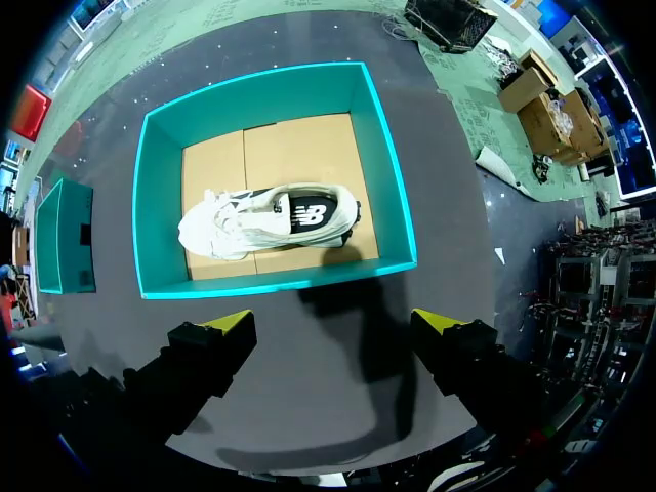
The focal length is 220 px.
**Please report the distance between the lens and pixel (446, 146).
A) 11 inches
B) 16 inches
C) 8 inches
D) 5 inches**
B

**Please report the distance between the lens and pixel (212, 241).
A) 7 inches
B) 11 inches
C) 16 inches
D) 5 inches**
B

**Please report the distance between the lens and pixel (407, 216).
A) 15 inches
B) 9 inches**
B

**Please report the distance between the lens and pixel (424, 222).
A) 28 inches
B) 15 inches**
B

